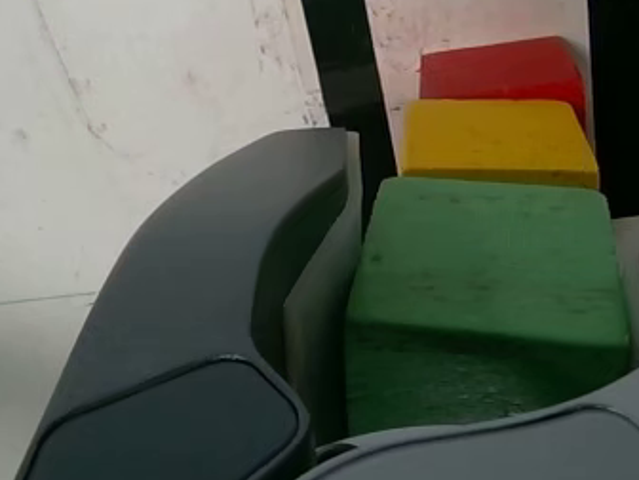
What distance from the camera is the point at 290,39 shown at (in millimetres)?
224

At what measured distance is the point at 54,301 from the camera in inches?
11.32

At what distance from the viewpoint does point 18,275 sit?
11.14 inches

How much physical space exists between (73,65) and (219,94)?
0.048m

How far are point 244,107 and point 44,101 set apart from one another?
67 mm

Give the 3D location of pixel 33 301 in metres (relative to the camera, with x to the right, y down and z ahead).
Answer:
(-0.110, 0.024, 0.289)

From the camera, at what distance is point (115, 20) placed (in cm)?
22.7

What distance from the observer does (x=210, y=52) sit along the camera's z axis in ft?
0.751

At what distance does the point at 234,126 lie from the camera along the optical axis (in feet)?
0.790

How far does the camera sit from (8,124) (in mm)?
250

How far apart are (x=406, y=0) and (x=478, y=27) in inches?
0.89

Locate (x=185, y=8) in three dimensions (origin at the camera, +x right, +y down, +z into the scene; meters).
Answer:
(-0.040, -0.069, 0.223)

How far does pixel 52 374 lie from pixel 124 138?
4.55 inches

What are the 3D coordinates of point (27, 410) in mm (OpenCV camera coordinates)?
(-124, 73, 320)

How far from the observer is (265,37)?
0.224 metres

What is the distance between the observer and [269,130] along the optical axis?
0.240 metres
